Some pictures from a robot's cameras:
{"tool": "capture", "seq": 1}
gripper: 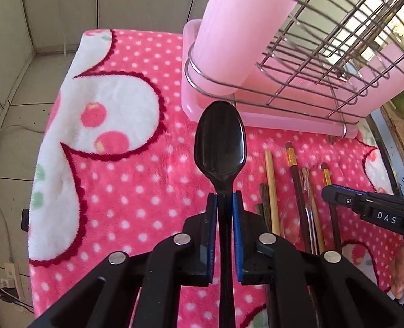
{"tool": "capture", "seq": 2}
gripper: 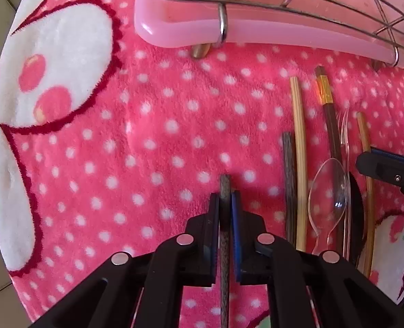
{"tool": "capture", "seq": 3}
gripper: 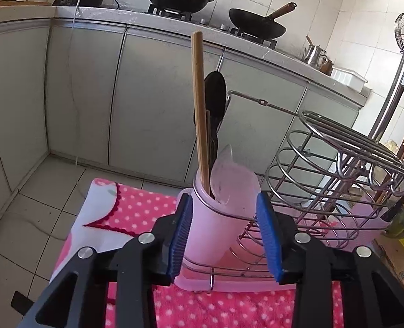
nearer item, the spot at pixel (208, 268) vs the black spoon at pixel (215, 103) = The black spoon at pixel (215, 103)
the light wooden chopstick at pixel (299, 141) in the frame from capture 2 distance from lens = 124 mm
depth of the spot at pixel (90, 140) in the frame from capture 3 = 901 mm
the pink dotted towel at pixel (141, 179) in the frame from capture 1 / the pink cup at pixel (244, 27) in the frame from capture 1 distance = 150 mm
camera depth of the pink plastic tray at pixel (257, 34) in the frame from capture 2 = 100 mm
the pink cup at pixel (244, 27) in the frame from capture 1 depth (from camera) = 120 mm
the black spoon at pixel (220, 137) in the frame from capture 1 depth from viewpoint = 134 mm
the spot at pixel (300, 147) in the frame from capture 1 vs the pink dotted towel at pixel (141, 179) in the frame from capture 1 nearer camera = The pink dotted towel at pixel (141, 179) in the frame from capture 1
